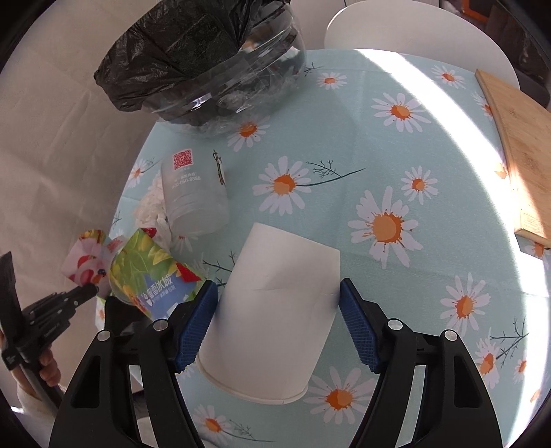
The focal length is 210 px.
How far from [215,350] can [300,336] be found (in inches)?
1.69

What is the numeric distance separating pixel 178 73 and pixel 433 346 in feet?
0.807

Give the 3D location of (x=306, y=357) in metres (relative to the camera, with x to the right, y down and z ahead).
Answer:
(0.017, 0.067, 0.095)

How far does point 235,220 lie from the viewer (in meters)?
0.216

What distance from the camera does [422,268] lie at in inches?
5.48

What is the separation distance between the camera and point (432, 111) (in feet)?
0.529

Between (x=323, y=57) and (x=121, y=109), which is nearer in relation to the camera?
(x=121, y=109)

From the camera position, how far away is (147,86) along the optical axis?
13.4 centimetres

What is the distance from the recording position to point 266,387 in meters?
0.085

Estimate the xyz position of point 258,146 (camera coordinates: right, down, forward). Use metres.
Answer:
(-0.019, -0.095, 0.231)

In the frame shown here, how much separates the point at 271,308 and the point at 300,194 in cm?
12.7

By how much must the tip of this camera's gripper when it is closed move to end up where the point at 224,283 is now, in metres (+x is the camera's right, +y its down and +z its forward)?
(-0.052, 0.018, 0.073)

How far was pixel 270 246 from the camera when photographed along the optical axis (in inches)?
3.91

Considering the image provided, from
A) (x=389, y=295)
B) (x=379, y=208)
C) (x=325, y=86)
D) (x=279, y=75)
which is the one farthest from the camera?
(x=325, y=86)

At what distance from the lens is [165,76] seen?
0.423ft

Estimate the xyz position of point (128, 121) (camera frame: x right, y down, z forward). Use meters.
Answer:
(-0.435, -0.319, 0.457)

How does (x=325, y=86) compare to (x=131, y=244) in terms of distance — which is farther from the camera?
(x=325, y=86)

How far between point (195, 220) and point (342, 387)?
0.642 ft

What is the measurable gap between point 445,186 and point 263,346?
194 mm

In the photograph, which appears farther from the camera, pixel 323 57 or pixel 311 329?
pixel 323 57

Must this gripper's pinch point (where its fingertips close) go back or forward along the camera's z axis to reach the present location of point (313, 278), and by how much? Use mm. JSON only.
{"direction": "back", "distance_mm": 34}

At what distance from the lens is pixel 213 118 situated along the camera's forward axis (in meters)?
0.221

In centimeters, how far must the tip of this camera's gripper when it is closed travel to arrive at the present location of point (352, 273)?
7.0

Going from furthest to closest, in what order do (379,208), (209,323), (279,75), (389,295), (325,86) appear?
(325,86), (279,75), (379,208), (389,295), (209,323)

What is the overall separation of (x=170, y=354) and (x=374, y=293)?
148mm

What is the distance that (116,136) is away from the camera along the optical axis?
440mm

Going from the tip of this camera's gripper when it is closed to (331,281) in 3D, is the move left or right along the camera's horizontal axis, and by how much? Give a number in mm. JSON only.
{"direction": "right", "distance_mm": 27}
